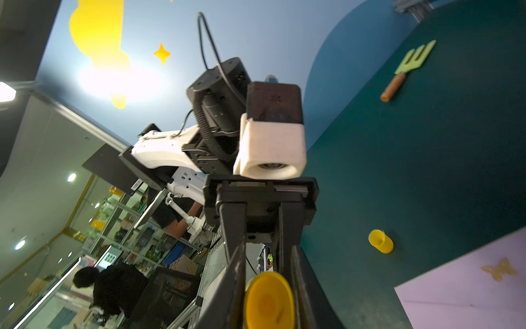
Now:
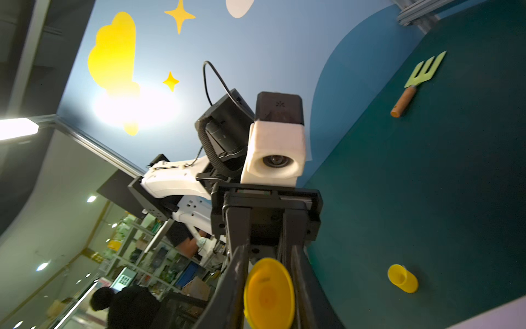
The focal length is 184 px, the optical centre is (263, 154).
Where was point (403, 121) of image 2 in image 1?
[391, 106]
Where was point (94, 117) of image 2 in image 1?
[77, 87]
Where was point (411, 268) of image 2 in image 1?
[388, 233]
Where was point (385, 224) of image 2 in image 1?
[368, 198]
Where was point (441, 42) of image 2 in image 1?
[432, 31]
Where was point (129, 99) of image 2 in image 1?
[117, 70]
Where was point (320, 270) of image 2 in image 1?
[307, 240]
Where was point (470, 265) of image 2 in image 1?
[437, 228]
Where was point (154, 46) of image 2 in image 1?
[145, 13]
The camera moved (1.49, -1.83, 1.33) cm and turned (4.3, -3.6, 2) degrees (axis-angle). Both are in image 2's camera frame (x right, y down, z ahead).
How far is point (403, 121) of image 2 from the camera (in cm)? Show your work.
In image 1: (391, 106)
Lens distortion: small
Without the rotation = (391, 106) rotated by (-4.3, 3.6, -2) degrees = (405, 114)
Disparity in y = 114 − 121 = -7 px, too small to triangulate
Depth by eye ≈ 45.0 cm
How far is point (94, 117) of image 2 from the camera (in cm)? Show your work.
In image 1: (77, 87)
Lens distortion: small
Without the rotation = (77, 87) rotated by (-4.3, 3.6, -2) degrees = (101, 111)
Disparity in x = 101 − 94 = 7 px, too small to triangulate
Depth by eye ≈ 70.5 cm
